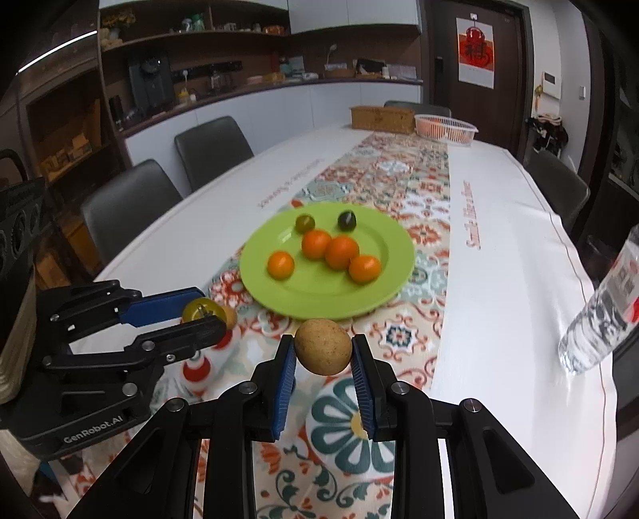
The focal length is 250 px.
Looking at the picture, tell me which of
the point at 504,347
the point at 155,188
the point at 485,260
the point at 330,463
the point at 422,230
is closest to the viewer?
the point at 330,463

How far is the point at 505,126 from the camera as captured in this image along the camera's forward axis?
1436 millimetres

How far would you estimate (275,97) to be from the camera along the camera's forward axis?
1294 mm

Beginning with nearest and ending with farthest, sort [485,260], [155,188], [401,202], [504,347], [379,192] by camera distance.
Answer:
[504,347]
[485,260]
[401,202]
[379,192]
[155,188]

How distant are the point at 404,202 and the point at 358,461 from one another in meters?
0.40

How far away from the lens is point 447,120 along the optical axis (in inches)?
32.23

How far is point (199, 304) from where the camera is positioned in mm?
135

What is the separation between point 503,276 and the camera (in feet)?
0.88

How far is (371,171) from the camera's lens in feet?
1.73

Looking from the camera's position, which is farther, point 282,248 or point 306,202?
point 306,202

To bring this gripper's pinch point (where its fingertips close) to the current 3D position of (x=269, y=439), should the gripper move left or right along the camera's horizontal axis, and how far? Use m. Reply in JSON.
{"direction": "left", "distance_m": 0.018}

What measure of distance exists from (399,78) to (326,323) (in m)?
2.17

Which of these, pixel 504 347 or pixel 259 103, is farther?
pixel 259 103

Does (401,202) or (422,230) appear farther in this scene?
(401,202)

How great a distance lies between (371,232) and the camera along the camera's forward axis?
1.102ft

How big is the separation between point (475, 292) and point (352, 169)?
408 mm

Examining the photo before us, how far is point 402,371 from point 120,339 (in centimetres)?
35.0

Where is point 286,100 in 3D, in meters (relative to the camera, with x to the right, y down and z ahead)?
(-0.257, -1.228, 1.403)

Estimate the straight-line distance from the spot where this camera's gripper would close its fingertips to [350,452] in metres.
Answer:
0.11

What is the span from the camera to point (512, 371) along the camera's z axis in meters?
0.18

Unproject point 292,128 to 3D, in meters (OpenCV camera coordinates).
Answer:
(-0.227, -1.063, 1.551)

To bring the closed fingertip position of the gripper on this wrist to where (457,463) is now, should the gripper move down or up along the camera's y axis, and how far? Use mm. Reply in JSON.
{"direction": "down", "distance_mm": 19}

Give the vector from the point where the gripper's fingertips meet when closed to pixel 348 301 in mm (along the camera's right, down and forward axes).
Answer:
(24, -10, 117)

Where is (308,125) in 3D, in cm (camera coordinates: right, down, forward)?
(-12.4, -120.2, 172.6)

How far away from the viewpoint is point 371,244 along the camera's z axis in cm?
32.2

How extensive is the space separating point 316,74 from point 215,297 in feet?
7.52

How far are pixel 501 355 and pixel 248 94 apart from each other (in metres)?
1.58
